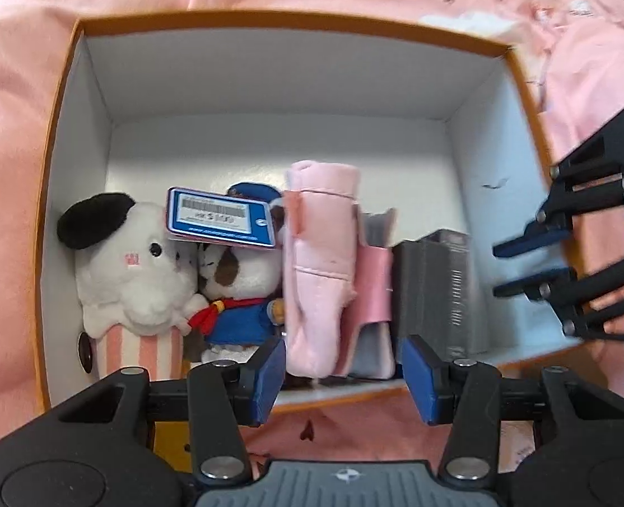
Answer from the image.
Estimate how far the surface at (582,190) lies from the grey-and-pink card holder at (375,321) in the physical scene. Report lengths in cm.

~13.8 cm.

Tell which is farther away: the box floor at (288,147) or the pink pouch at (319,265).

The box floor.

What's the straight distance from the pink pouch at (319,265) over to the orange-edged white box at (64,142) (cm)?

~15.6 cm.

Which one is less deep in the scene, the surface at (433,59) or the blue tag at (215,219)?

The blue tag at (215,219).

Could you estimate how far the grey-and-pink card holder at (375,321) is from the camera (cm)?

~22.5 cm.

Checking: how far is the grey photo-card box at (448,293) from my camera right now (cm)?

~24.8 cm.

